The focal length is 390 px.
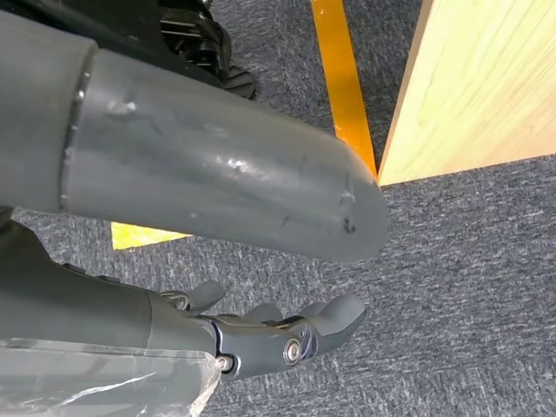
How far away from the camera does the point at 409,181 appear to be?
27.74 inches

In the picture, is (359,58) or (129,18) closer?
(129,18)

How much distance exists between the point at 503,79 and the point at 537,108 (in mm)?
118

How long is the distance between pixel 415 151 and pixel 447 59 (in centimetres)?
24.0

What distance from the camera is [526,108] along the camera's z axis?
17.79 inches

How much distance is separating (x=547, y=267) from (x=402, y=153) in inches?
12.82

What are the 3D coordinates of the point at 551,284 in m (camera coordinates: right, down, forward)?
(0.438, 0.122, 0.633)

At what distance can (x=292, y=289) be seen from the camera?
0.705 meters

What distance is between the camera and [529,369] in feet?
2.023

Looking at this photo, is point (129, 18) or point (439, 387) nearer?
point (129, 18)

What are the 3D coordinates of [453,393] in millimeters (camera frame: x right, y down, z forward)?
(282, 297, 630)

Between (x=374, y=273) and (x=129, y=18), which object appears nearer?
(x=129, y=18)

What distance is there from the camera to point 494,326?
0.637 m

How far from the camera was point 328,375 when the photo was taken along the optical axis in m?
0.668

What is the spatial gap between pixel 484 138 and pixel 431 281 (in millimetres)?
256

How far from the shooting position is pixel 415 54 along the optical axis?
1.017ft

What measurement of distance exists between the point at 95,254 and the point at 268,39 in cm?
57.6

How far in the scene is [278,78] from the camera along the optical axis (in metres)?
0.795

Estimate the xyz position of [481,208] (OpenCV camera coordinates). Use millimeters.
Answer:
(348, -1, 673)

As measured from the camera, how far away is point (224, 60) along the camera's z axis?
351 mm

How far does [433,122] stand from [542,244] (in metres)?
0.356
